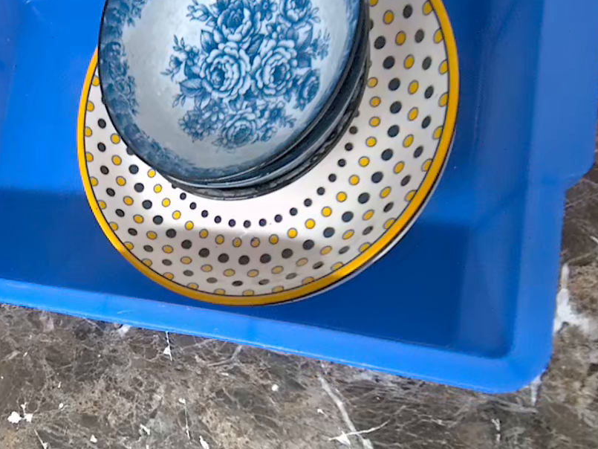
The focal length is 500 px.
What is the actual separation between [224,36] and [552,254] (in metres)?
0.169

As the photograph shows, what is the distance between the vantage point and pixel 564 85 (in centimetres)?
22.6

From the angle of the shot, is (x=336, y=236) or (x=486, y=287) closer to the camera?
(x=486, y=287)

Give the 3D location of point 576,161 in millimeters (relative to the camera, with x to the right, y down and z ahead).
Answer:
(96, -20, 219)

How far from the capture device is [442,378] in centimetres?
20.7

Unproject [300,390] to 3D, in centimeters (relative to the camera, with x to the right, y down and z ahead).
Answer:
(-0.1, 9.4, 30.4)

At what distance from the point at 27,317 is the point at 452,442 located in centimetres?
28.7

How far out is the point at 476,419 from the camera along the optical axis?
293mm

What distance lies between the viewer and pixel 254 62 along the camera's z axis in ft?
0.850

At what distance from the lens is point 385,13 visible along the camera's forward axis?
296 mm

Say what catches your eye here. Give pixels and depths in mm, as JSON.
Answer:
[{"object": "blue-white floral bowl", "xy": [230, 33], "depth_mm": 260}, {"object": "bin floor", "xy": [7, 203], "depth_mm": 347}, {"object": "dotted yellow-rimmed plate", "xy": [269, 242], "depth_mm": 287}]

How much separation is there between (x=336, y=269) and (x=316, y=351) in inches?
2.04

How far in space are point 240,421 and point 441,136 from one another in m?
0.185

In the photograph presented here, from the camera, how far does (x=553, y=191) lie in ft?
0.714

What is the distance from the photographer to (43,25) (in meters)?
0.374

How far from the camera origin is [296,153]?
0.216 meters

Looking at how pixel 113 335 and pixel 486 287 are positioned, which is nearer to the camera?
pixel 486 287
